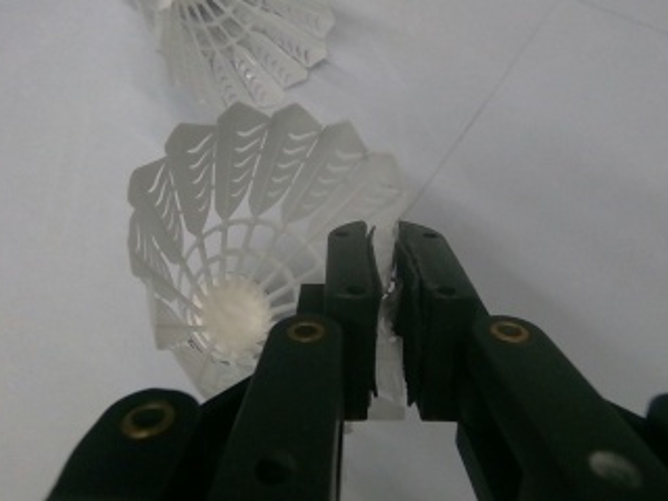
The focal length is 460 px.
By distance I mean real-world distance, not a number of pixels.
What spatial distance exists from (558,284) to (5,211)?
205 mm

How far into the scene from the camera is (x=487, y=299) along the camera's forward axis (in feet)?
0.46

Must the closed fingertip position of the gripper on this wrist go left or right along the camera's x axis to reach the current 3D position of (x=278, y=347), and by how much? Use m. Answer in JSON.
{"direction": "left", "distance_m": 0.020}

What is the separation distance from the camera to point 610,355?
0.13 meters

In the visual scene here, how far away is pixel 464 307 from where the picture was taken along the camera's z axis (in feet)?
0.25

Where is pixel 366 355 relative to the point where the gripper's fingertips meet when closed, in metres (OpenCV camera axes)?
(-0.006, 0.012, -0.034)

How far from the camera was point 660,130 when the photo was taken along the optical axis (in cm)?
14.8

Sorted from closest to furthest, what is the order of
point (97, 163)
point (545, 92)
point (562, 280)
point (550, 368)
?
point (550, 368), point (562, 280), point (545, 92), point (97, 163)

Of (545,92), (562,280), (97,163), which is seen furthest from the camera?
(97,163)

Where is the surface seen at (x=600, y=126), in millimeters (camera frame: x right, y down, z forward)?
(91, -42, 152)

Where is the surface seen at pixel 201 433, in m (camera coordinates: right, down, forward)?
(-0.017, 0.023, 0.057)

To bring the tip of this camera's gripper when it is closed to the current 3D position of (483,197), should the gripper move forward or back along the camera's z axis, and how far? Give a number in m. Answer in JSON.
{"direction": "forward", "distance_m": 0.039}

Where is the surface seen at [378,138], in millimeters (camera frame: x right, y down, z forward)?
(16, -40, 164)

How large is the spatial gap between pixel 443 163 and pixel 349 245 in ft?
0.24

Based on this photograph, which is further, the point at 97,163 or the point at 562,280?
the point at 97,163

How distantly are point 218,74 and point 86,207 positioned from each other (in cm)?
7.3

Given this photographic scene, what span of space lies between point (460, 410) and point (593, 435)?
0.088ft

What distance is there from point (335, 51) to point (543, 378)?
0.508 ft

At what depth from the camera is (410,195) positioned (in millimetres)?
153

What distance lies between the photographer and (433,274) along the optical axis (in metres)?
0.08

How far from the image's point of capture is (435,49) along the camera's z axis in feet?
0.56

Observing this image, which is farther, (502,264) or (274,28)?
(274,28)

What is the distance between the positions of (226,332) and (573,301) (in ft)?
0.36

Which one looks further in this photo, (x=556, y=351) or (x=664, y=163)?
(x=664, y=163)

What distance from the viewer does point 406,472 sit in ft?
0.42

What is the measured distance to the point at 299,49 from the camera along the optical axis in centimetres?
18.1

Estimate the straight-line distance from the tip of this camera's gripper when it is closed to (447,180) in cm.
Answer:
5.9
